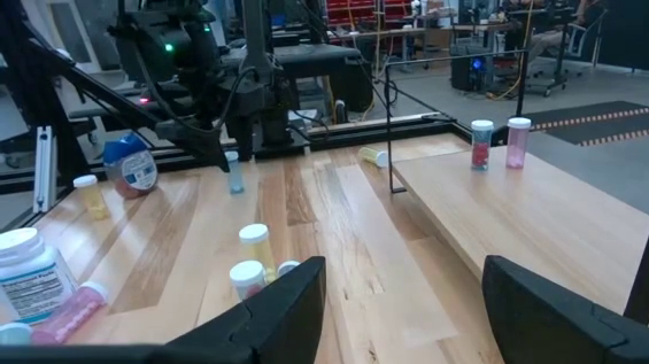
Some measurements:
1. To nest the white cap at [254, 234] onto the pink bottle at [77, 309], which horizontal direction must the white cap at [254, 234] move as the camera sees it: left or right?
left
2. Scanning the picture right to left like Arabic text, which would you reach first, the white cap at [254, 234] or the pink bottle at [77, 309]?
the white cap
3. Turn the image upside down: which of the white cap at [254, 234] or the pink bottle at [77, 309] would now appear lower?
the white cap
